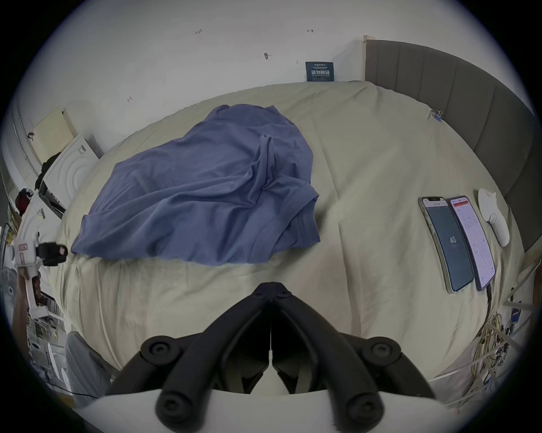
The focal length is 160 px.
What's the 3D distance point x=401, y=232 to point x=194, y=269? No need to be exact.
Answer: 25 centimetres
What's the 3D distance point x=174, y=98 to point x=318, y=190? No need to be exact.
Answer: 115 centimetres
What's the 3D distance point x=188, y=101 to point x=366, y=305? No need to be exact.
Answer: 124 centimetres
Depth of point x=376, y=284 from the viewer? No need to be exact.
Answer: 13 centimetres
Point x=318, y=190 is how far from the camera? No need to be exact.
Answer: 20 centimetres
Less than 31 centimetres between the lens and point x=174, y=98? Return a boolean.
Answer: False
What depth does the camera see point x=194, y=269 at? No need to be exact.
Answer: 17 centimetres
